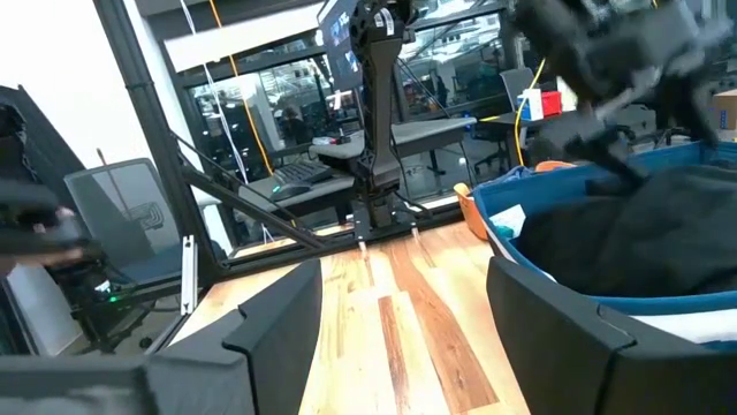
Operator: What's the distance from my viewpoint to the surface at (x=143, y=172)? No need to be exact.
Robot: 264 cm.
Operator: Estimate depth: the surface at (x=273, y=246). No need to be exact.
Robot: It's roughly 88 cm from the lens.
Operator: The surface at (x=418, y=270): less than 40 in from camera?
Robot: yes
